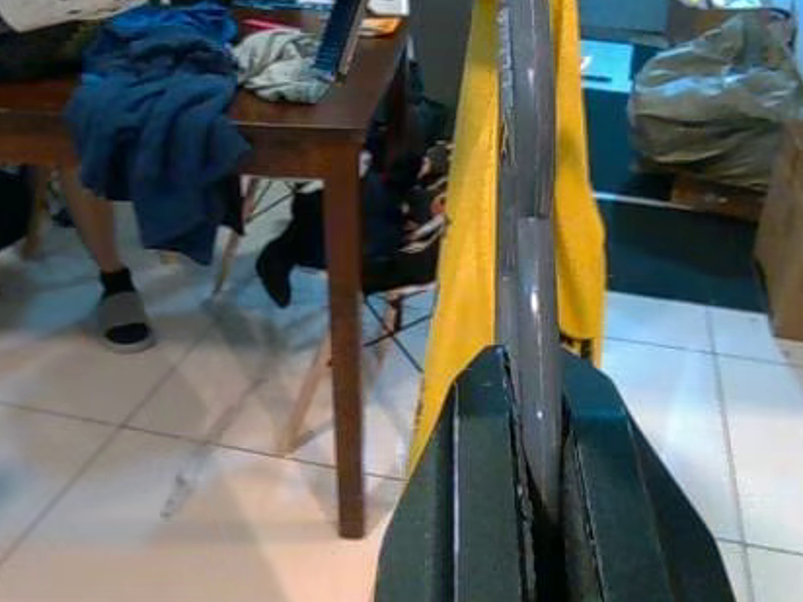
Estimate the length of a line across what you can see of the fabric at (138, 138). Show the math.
Actual size ~ 18.5 cm
Opposite edges: (77, 145), (236, 129)
Apparent size = sqrt((236 - 77)**2 + (145 - 129)**2) = 160 px
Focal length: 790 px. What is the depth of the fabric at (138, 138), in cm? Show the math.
Distance = focal length * actual size / apparent size = 790 * 18.5 / 160 = 91.3 cm
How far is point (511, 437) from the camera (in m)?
0.080
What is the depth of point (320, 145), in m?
0.928
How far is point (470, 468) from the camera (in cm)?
7.6
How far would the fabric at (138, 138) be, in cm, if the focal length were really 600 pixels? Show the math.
Distance = focal length * actual size / apparent size = 600 * 18.5 / 160 = 69.4 cm
